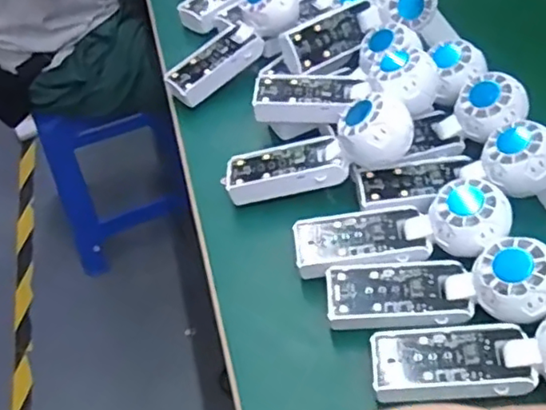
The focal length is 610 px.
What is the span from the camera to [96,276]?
4.614 ft

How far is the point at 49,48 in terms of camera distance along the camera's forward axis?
1079mm

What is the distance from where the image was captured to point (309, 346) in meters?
0.480

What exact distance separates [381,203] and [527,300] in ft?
0.484

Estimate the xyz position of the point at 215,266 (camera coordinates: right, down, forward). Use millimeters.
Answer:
(-50, 55, 541)

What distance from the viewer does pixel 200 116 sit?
25.85 inches

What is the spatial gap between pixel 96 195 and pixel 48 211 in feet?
0.633

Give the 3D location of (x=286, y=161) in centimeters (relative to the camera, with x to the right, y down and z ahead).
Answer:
(1.3, -3.9, 55.7)

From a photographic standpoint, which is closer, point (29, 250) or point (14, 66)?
point (14, 66)

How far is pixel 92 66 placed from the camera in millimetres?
1108

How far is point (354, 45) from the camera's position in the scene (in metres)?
0.642

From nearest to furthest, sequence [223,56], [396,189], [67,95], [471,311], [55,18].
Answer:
[471,311] < [396,189] < [223,56] < [55,18] < [67,95]

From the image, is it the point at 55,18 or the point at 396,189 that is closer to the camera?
the point at 396,189

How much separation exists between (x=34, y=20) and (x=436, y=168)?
0.776 meters

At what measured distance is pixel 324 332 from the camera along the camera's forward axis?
0.480 meters

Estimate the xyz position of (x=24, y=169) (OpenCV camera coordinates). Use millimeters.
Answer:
(-677, -97, 1706)

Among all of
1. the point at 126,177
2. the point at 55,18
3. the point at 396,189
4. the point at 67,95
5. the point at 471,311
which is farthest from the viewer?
the point at 126,177

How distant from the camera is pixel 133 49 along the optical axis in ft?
3.726

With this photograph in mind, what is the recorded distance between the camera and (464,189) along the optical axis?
477 millimetres

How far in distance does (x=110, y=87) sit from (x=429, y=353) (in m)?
0.875

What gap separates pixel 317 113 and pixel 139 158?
3.191 ft

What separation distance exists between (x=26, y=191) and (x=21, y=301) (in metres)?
0.326

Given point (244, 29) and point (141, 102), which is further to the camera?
point (141, 102)
